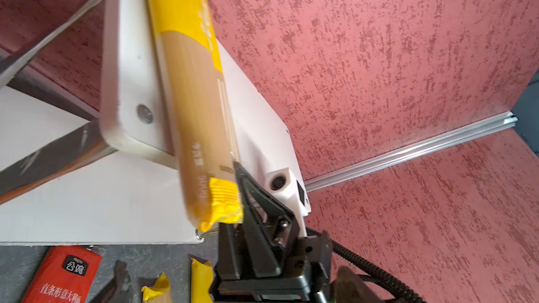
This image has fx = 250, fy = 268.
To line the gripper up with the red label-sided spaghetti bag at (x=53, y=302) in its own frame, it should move 0.25 m left and 0.26 m down.
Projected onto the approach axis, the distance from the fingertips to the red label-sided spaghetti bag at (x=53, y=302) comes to 0.16 m.
